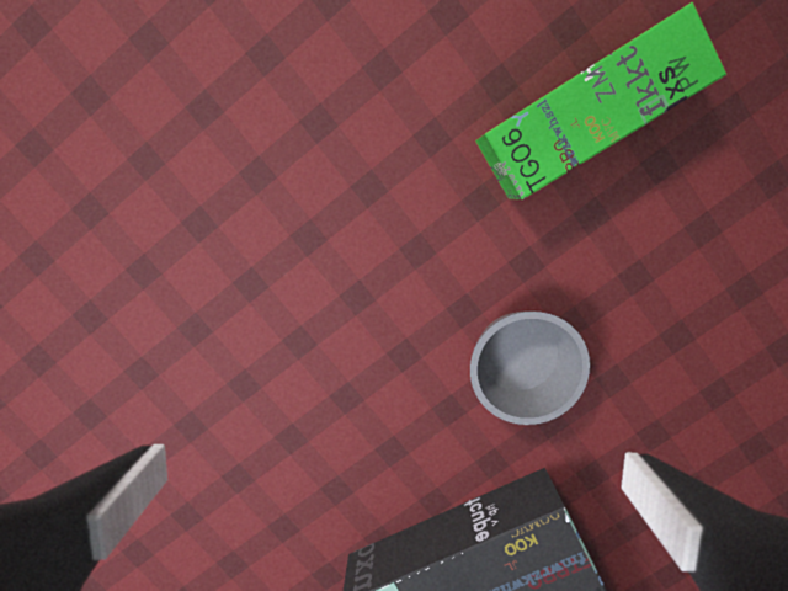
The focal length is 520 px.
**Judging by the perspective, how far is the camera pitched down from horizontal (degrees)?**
78 degrees.

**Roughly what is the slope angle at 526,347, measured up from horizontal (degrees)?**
0 degrees.

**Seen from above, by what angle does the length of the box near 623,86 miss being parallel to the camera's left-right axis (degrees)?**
32 degrees.

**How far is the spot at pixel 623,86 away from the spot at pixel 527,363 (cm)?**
13 centimetres.

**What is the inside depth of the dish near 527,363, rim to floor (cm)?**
2 centimetres.

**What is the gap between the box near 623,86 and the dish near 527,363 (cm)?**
5 centimetres.

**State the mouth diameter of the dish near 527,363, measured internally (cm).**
5 centimetres.

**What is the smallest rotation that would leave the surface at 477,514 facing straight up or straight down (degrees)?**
90 degrees.

